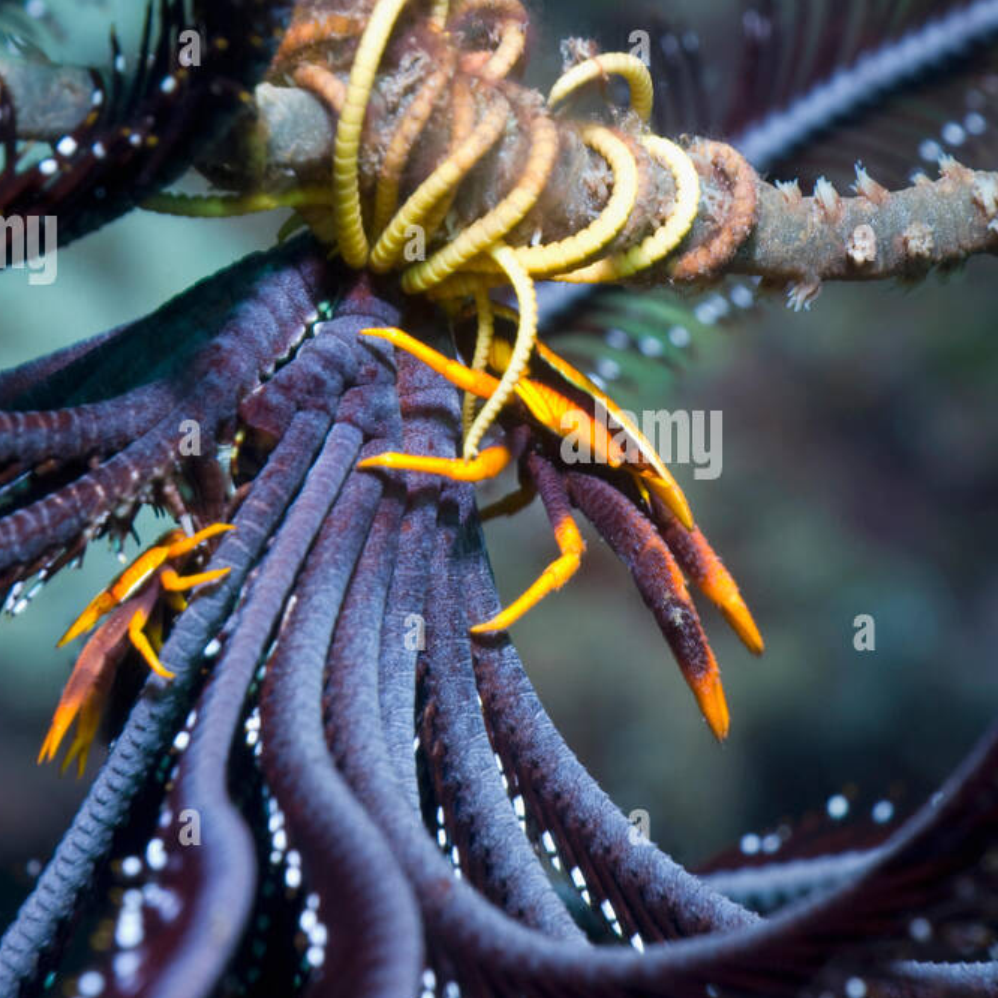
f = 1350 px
Q: Length of the straight line joining the brown branch at pixel (732,204) and the orange squat lobster at pixel (122,634)?
A: 3.1 cm
Q: What's the range from the camera to the spot at pixel (360,607)?
Options: 5.3 cm | 13.9 cm | 8.6 cm
A: 5.3 cm
Q: Estimate the camera's range to the orange squat lobster at pixel (122,634).
Options: 5.3 cm | 3.0 cm
A: 5.3 cm
